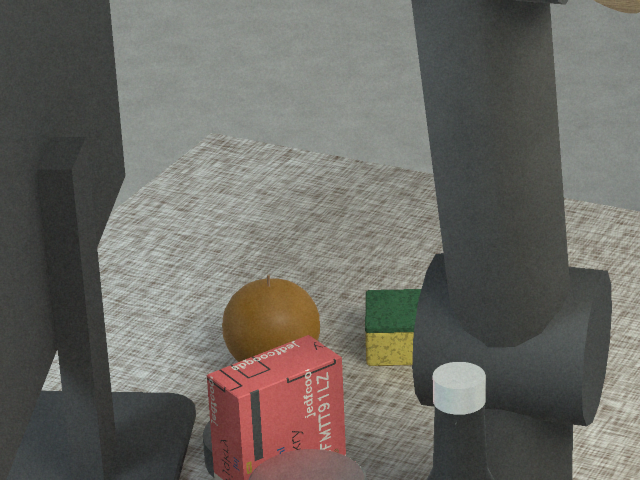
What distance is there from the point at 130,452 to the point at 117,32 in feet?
10.087

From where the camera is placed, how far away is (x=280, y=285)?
1.816m

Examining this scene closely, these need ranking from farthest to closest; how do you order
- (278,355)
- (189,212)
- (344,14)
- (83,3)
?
(344,14) > (189,212) > (83,3) > (278,355)

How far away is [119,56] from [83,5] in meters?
2.899

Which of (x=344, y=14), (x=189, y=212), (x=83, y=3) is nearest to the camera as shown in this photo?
(x=83, y=3)

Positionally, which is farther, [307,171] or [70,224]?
[307,171]

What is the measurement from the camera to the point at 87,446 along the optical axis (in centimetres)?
166.6

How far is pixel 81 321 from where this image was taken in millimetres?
1614

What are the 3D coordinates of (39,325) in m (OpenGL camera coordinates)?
(-0.203, -0.062, -1.575)

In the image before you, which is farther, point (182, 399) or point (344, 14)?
point (344, 14)

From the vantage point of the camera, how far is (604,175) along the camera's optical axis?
157.65 inches

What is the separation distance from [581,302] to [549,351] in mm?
39

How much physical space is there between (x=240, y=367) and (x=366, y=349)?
341mm

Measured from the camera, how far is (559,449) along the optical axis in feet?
4.969

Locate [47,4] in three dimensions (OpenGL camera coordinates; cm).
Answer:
(-19.9, 17.2, -159.2)

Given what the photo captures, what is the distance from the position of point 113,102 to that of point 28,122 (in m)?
0.305

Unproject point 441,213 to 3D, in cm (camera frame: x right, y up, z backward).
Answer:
(7.8, 1.7, -140.1)

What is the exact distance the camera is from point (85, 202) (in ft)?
5.260

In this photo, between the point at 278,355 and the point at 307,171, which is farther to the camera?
the point at 307,171

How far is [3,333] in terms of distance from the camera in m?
1.470

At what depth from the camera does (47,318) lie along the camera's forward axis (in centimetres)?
160.0

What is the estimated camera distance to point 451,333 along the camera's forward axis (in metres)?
1.463

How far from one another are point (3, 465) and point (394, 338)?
45.3 cm
